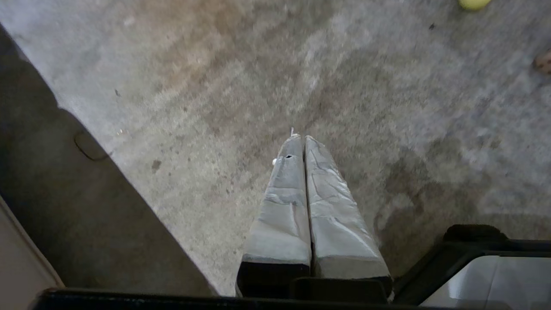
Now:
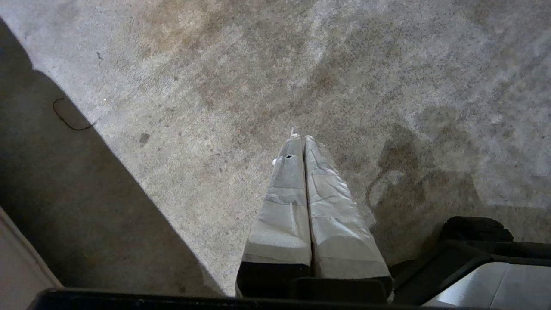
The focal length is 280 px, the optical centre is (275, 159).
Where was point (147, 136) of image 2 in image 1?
[159, 162]
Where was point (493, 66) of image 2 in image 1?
[473, 84]
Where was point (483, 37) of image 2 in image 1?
[460, 60]
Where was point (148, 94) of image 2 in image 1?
[160, 124]
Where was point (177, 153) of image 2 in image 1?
[186, 177]
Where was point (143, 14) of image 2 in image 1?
[156, 55]
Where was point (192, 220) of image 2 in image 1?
[201, 241]
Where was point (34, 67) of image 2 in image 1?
[59, 105]
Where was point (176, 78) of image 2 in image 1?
[185, 109]
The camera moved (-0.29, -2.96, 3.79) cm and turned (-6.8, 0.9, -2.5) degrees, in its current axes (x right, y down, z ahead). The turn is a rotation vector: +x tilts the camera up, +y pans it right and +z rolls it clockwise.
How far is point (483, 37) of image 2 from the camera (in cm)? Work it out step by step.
Match in image 1: (460, 60)
Lens distortion: small
Corrected for the turn = (460, 60) rotated by (6.8, -0.9, 2.5) degrees = (468, 31)
Shift in x = 468 - 483 = -15 px
Pixels from centre = 468 - 275 = 193 px
Depth = (focal length * move right - pixels from centre * move ahead) / shift = (280 * (-0.29) - 193 * 3.79) / (-15) = (-81.2 - 731.47) / (-15) = -812.67 / (-15) = 54.2 cm
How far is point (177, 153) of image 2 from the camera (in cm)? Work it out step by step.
Match in image 1: (186, 177)
Lens distortion: small
Corrected for the turn = (186, 177) rotated by (6.8, -0.9, 2.5) degrees = (181, 140)
Shift in y = 140 - 153 = -13 px
Pixels from centre = 140 - 159 = -19 px
Depth = (focal length * move down - pixels from centre * move ahead) / shift = (280 * (-2.96) - (-19) * 3.79) / (-13) = (-828.8 - (-72.01)) / (-13) = -756.79 / (-13) = 58.2 cm
